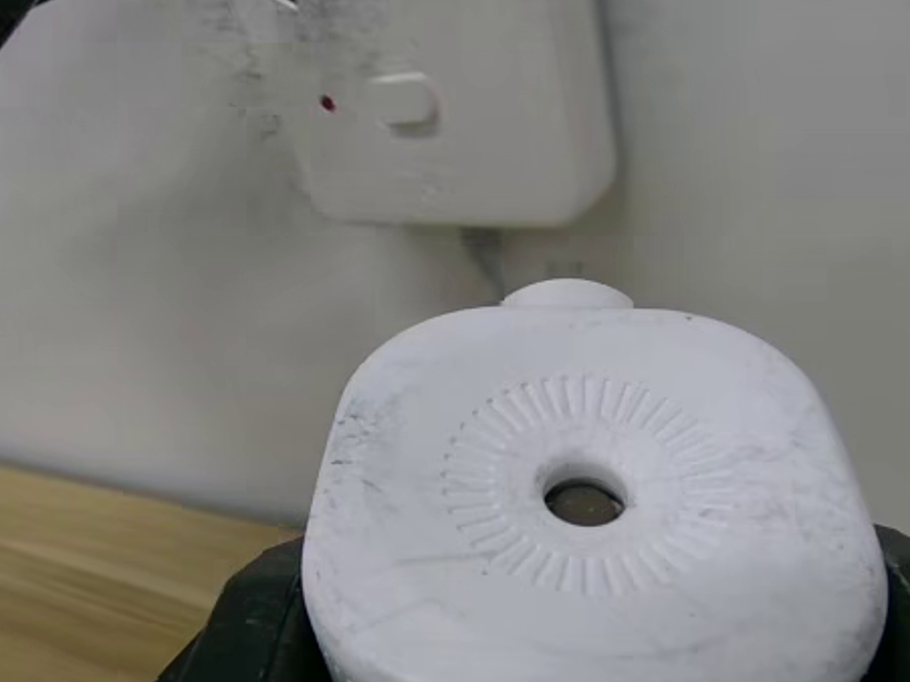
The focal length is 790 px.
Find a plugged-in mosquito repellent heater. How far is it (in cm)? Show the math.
Location: (596, 582)
Edge pixels: (331, 671), (858, 489)
Apparent size = √((858 - 331)² + (671 - 489)²) = 558 px
True size ≈ 5.4 cm
Distance from the camera = focal length × true size / apparent size = 790 × 5.4 / 558 = 7.6 cm
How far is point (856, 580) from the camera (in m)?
0.071
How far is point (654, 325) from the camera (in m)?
0.094
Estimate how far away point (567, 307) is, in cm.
10.1
